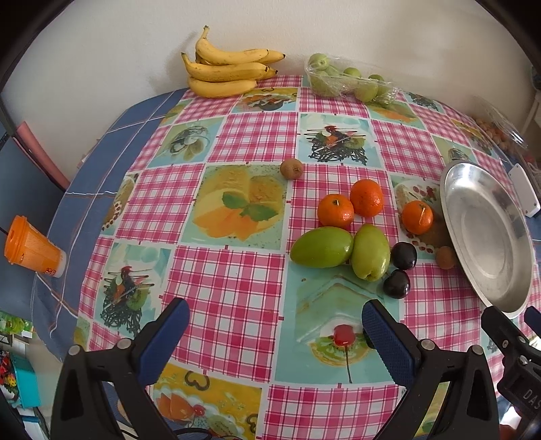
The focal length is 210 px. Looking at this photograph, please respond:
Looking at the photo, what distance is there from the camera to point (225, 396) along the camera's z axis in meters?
0.145

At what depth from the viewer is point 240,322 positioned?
0.176 meters

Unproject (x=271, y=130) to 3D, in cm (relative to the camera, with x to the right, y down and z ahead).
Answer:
(-0.4, -16.4, 28.4)

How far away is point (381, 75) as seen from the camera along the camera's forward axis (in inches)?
12.95

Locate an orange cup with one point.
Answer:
(32, 247)

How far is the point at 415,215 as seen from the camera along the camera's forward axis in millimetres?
175

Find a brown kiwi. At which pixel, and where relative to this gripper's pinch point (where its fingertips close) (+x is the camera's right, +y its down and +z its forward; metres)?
(291, 168), offset (0.019, -0.113, 0.090)

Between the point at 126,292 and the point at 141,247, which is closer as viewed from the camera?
the point at 126,292

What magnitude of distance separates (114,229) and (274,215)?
237 mm

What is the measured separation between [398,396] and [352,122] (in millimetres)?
367

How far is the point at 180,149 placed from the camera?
293mm

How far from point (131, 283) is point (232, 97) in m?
0.389

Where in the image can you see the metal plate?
(487, 234)

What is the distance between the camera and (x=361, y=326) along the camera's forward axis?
0.535 ft

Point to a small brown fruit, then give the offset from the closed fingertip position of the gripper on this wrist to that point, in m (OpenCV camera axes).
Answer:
[445,257], offset (0.179, -0.015, 0.031)

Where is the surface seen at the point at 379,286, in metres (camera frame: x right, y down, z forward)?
(0.101, 0.046, 0.177)

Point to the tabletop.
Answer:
(220, 278)

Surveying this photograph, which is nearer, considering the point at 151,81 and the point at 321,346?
the point at 321,346

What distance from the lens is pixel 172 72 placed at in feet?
1.261

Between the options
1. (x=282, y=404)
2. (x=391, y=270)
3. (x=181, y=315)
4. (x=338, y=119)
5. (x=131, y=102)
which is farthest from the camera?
(x=131, y=102)

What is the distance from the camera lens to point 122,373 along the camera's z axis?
4.6 centimetres

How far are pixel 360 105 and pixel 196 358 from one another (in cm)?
44.4
